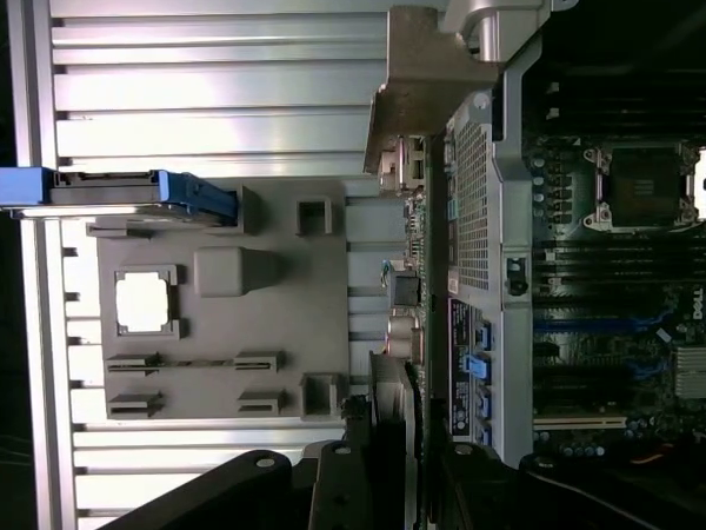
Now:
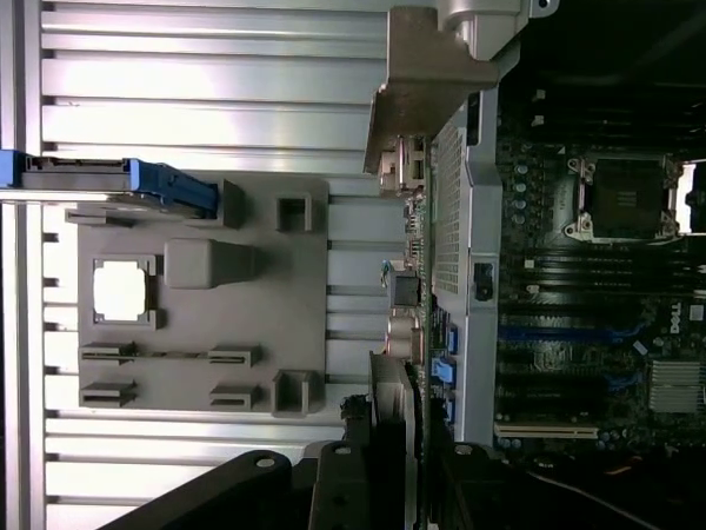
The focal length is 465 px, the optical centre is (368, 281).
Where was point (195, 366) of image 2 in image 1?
[221, 374]
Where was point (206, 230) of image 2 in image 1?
[226, 237]
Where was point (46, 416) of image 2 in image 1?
[73, 430]
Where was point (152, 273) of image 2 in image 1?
[173, 283]
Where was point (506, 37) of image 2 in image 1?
[529, 31]
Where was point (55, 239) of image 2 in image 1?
[75, 253]
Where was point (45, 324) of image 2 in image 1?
[68, 338]
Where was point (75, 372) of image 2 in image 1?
[101, 385]
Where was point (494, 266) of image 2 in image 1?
[527, 261]
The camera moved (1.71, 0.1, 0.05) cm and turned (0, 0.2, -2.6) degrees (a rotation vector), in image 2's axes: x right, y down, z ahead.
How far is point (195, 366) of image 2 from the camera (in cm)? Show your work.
Same point in image 1: (221, 374)
Lens distortion: small
Corrected for the turn = (221, 374) rotated by (0, -0.2, 2.6) degrees = (215, 367)
Disparity in x = 215 - 195 = 20 px
Pixels from centre = 215 - 368 = -153 px
Depth = (focal length * move right - pixels from centre * move ahead) / disparity = (465 * 1.71 - (-153) * 0.05) / 20 = (795.15 - (-7.65)) / 20 = 802.8 / 20 = 40.1 cm
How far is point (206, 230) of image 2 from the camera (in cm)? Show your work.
Same point in image 1: (226, 237)
Lens distortion: small
Corrected for the turn = (226, 237) rotated by (0, -0.2, 2.6) degrees = (226, 231)
Disparity in x = 226 - 206 = 20 px
Pixels from centre = 226 - 368 = -142 px
Depth = (focal length * move right - pixels from centre * move ahead) / disparity = (465 * 1.71 - (-142) * 0.05) / 20 = (795.15 - (-7.1)) / 20 = 802.25 / 20 = 40.1 cm
